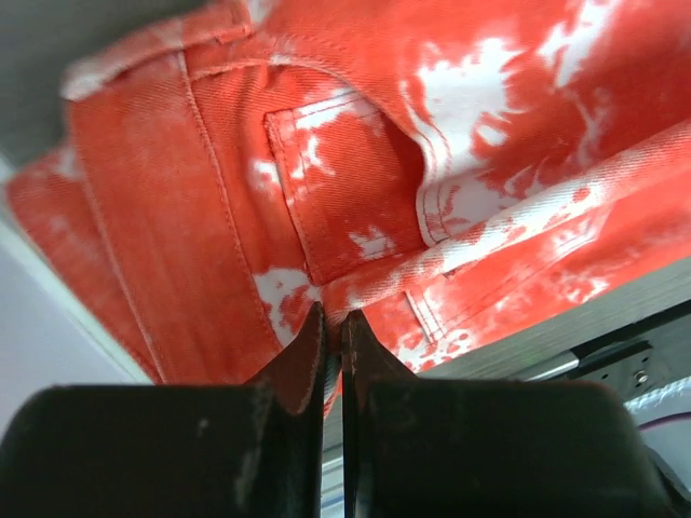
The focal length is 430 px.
Prompt: Camera distance of the spot at pixel <373, 339> in mm? Leave out the unit.
Response: 109

Prompt: Taking depth into account, what's the distance between the spot at pixel <81, 113> and the spot at pixel <61, 27> in mm? Leave out the unit.
Response: 33

Prompt: What depth does the camera see the spot at pixel <81, 113> at in mm? Leave out the unit.
Response: 155

Prompt: Kindly provide the distance between the spot at pixel <2, 386> and the spot at pixel <30, 450>. Report lengths in mm. Leave out the unit.
Response: 263

Prompt: Please report the distance between the lens and the spot at pixel <61, 27>. Report lengths in mm. Leave out the unit.
Response: 156

